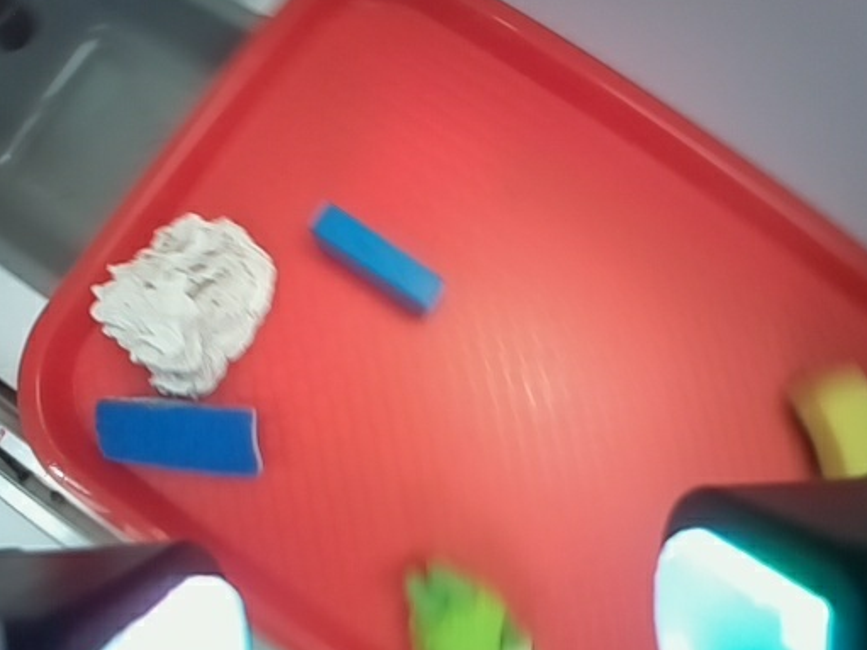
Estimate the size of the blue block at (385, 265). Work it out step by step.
Real size ≈ 6.0 cm
Edge pixels: (318, 219), (437, 301)
Apparent size = √((437 - 318)² + (301 - 219)²) = 145 px
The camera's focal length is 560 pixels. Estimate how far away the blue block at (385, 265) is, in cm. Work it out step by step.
Distance from the camera = focal length · real size / apparent size = 560 · 6.0 / 145 = 23.2 cm
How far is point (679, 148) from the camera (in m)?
0.267
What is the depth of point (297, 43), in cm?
26.6
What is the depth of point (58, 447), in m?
0.232
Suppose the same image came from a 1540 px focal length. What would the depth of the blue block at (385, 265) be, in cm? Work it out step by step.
Distance from the camera = focal length · real size / apparent size = 1540 · 6.0 / 145 = 63.7 cm
